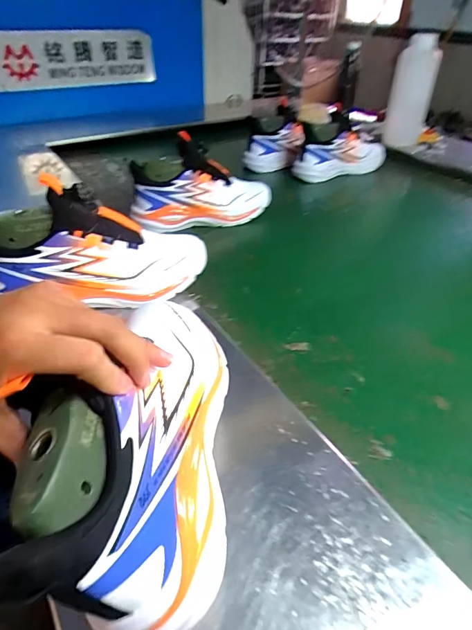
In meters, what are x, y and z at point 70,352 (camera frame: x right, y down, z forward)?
(-0.086, 0.019, 0.206)

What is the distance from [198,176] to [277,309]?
301mm

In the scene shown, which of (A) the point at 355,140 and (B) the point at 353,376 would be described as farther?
(A) the point at 355,140

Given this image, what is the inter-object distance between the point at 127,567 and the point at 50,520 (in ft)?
0.157

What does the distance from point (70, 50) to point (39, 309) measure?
1.447m

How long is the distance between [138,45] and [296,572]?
4.697ft

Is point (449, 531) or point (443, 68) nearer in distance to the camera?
point (449, 531)

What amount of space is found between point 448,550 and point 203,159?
0.645 m

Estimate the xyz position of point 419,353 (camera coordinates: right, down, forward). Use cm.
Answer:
(22.1, 4.6, 47.6)

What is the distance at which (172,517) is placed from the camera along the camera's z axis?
0.224 metres

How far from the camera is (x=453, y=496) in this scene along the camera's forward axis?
34.2 cm

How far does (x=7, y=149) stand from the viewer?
1.206 metres

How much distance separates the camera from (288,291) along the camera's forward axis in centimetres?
57.6

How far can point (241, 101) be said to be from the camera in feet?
4.331

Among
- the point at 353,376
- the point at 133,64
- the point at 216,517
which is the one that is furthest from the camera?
the point at 133,64

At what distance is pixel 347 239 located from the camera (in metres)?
0.763

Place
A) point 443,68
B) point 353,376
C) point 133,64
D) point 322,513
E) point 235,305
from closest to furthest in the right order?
point 322,513 → point 353,376 → point 235,305 → point 133,64 → point 443,68

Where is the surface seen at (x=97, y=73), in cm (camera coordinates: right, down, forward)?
(-50.6, -88.1, 143.6)

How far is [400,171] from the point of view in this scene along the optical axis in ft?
3.021

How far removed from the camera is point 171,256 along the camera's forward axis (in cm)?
50.2

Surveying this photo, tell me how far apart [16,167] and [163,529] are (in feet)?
4.553

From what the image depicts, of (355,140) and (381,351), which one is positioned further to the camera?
(355,140)

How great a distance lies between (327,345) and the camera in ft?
1.594
